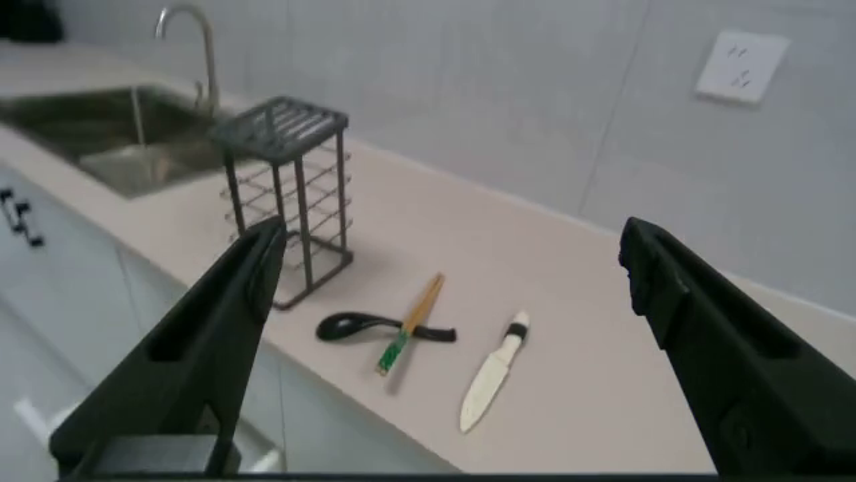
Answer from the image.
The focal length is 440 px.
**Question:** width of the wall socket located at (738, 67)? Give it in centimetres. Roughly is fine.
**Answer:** 10 cm

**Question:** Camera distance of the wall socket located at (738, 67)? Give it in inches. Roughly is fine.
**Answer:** I'd estimate 26 in.

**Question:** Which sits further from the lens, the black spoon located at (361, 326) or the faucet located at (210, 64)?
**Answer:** The faucet.

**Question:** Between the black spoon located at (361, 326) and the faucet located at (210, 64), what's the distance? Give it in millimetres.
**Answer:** Around 899 mm, point to point.

